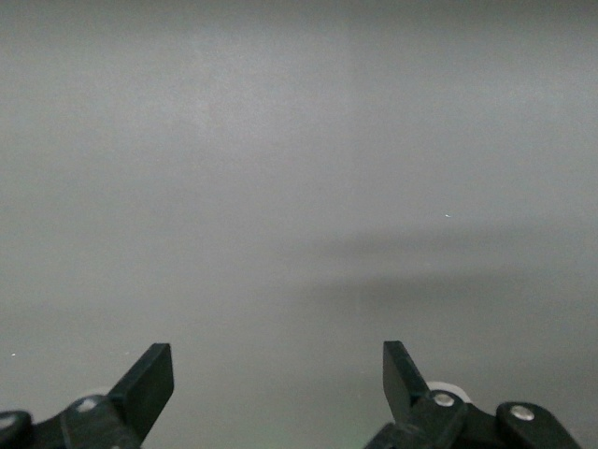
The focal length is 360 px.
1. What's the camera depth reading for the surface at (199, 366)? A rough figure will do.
23 inches, roughly.
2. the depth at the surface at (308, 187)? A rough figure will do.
That's 21 inches.
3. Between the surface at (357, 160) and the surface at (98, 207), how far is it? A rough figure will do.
Approximately 15 inches.
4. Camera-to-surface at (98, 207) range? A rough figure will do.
That's 21 inches.
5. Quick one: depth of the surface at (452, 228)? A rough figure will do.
Close to 21 inches.
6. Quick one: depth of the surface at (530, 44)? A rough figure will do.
Around 19 inches.
